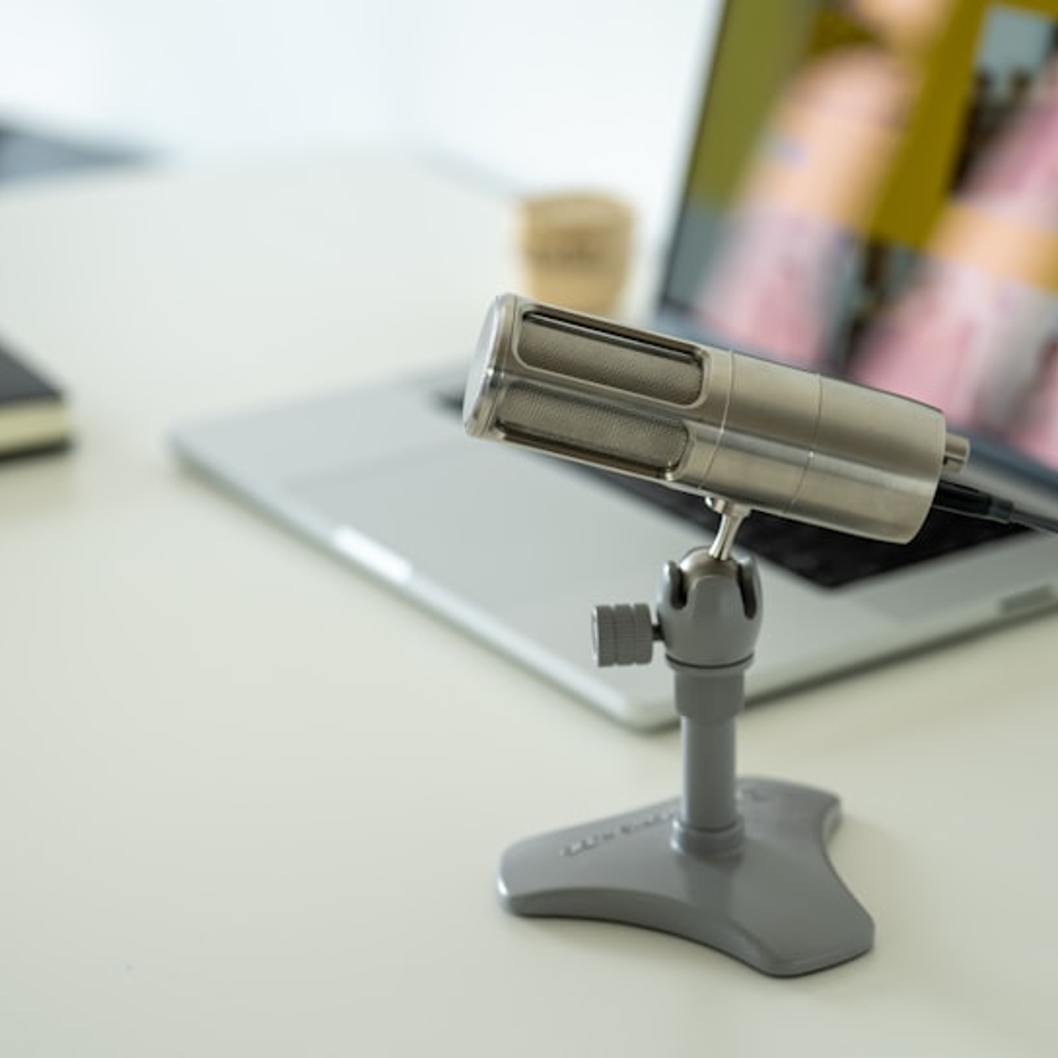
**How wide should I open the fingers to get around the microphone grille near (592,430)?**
14 mm

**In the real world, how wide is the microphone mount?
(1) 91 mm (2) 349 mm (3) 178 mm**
(1) 91 mm

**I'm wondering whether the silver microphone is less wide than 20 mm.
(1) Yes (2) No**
(2) No

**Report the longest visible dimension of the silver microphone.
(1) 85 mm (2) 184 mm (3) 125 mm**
(3) 125 mm

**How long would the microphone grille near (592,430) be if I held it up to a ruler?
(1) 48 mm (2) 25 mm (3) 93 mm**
(1) 48 mm

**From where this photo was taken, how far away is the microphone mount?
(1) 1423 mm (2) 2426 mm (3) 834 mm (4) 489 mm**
(3) 834 mm

